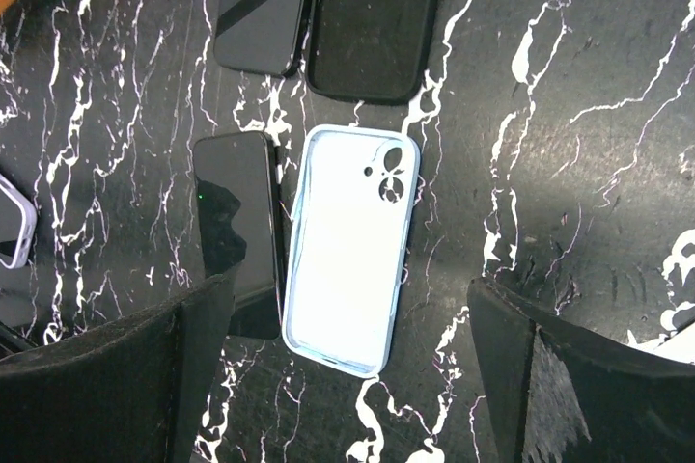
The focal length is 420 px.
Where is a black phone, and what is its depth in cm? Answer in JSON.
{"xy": [235, 158], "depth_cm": 29.8}
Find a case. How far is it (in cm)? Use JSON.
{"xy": [371, 36], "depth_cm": 24.7}
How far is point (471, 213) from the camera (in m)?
0.236
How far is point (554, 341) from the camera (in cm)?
8.4
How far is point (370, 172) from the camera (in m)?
0.259
